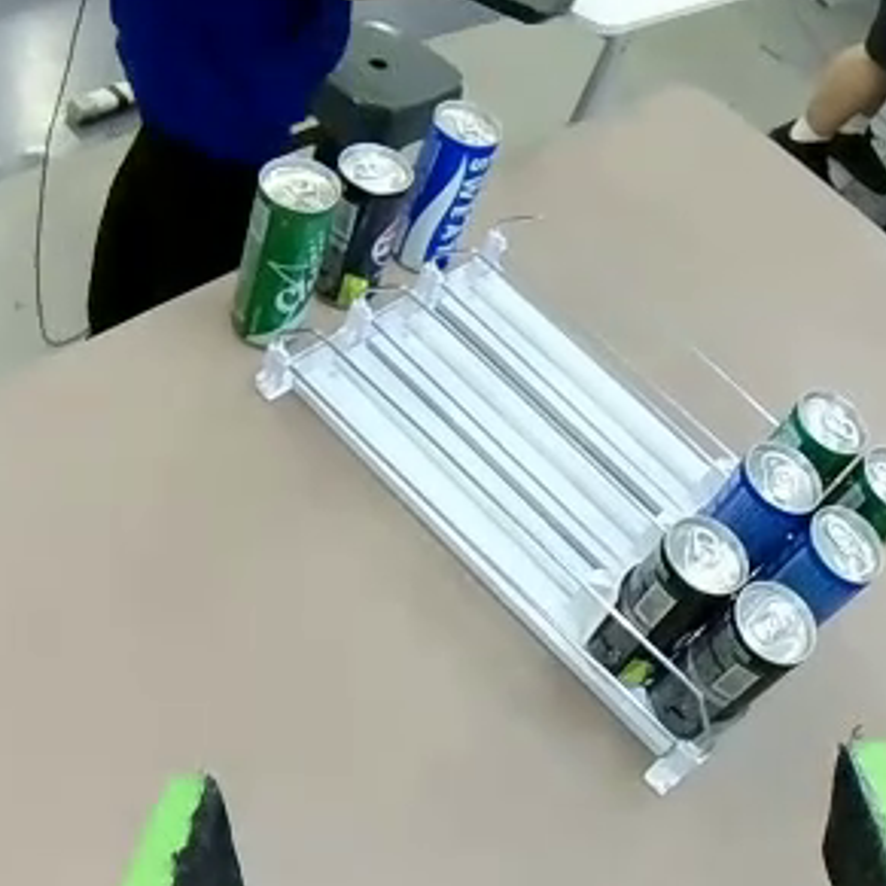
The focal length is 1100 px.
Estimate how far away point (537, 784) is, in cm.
63.2
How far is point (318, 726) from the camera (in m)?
0.612
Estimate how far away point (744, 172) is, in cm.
109.6
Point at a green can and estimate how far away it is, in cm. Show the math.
Pixel: (826, 430)
Endpoints: (795, 404), (853, 462)
Apparent span = √((853 − 795)² + (462 − 404)²) = 82 px
Actual span ≈ 5.2 cm
Distance = focal length × actual span ÷ apparent span = 1100 × 5.2 ÷ 82 = 69.8 cm
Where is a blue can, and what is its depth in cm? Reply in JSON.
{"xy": [838, 555], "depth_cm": 61.1}
